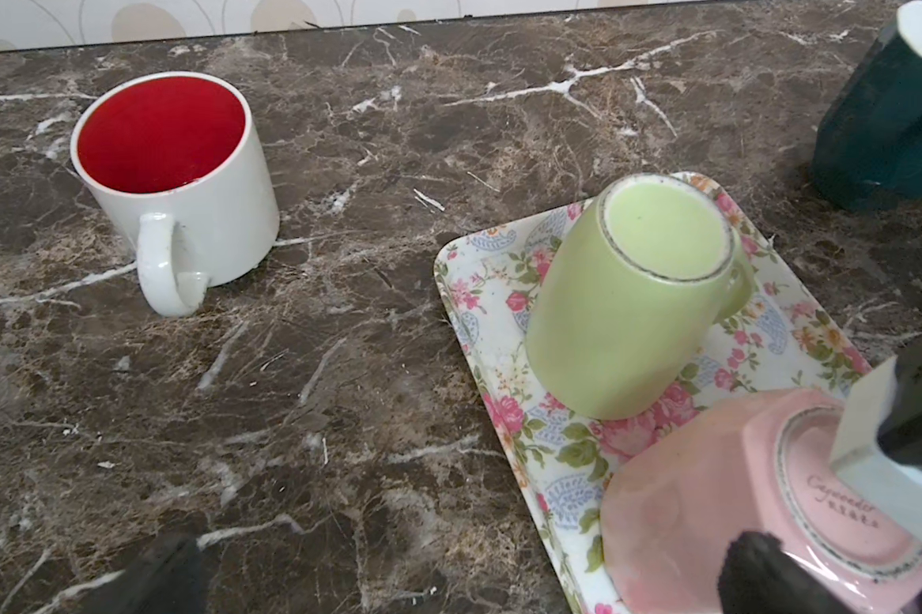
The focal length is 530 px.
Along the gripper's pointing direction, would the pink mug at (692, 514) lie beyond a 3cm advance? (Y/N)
Y.

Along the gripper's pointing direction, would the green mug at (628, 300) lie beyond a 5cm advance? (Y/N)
Y.

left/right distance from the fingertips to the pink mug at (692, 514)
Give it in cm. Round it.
right 8

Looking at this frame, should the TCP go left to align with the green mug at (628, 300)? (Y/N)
N.

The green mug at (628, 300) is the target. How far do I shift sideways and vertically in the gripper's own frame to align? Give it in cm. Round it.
right 7; down 2

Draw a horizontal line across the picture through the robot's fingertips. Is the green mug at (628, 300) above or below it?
Above.

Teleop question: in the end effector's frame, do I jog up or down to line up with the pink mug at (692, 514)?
down

